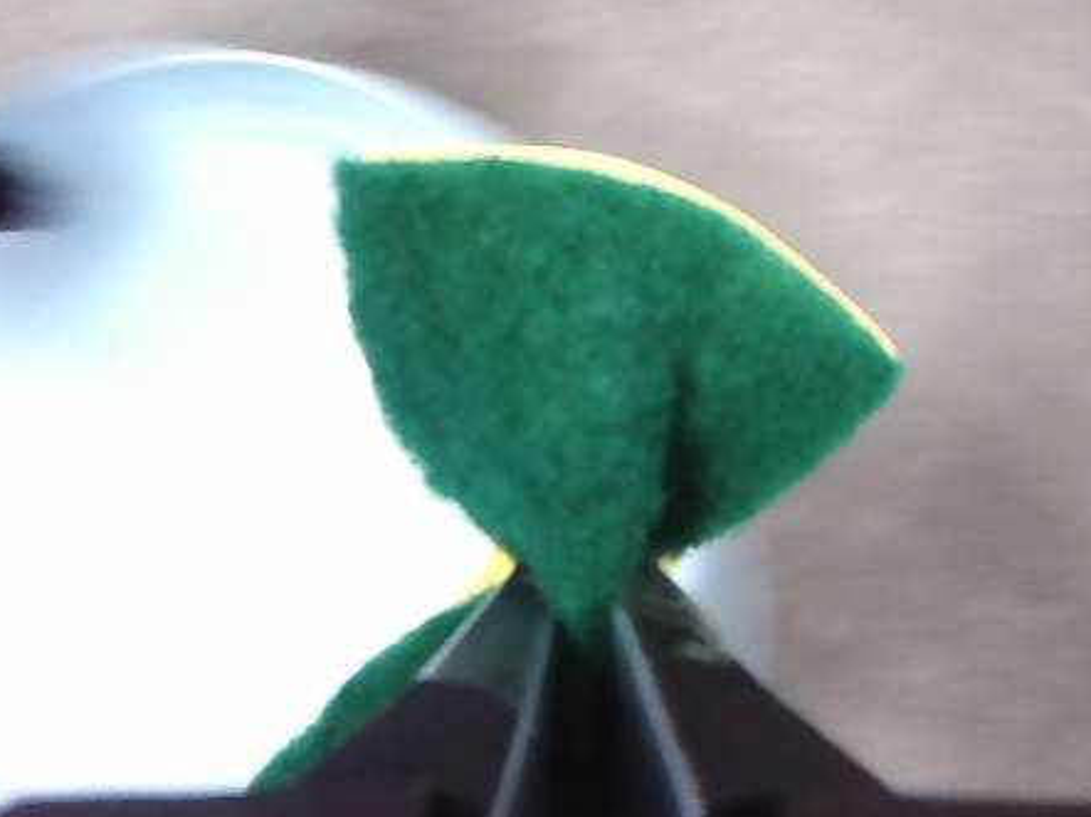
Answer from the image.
Q1. To grasp the sponge, what opening width is needed? I need it in cm. Roughly is fine. Format: JSON
A1. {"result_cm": 6}

Q2. Say the depth of the plate. I need it in cm. Roughly is fine. Format: JSON
A2. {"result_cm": 27}

Q3. Need depth of the sponge from the camera. I need it in cm. Roughly is fine. Format: JSON
A3. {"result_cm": 12}

Q4. From the sponge at (588, 356), how far is the plate at (92, 492)? I need it in cm. Roughly is fine. Format: JSON
A4. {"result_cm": 20}

